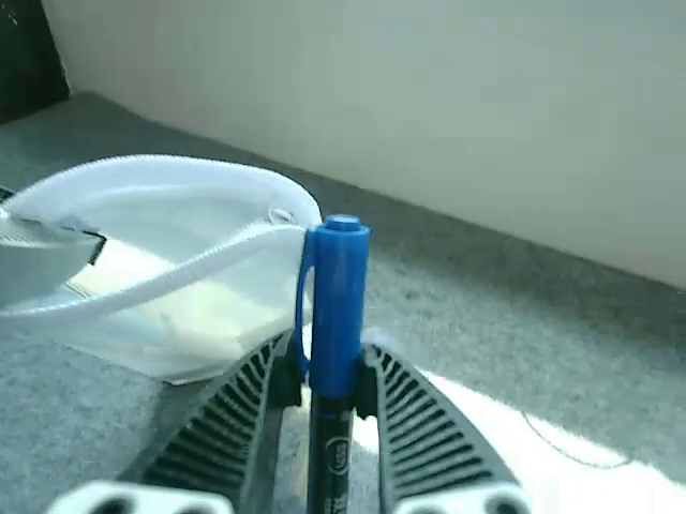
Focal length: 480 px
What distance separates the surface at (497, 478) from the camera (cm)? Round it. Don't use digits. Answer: Eight centimetres
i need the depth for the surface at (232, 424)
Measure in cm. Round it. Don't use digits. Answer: Nine centimetres
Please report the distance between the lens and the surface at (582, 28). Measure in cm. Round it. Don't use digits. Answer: Thirty-eight centimetres
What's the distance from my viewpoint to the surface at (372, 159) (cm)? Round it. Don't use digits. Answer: Fifty-three centimetres
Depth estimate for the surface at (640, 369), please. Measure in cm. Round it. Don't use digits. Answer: Thirty-seven centimetres
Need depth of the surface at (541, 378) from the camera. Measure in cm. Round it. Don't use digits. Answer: Thirty-six centimetres
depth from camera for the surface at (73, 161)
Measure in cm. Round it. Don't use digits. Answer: Fifty-six centimetres
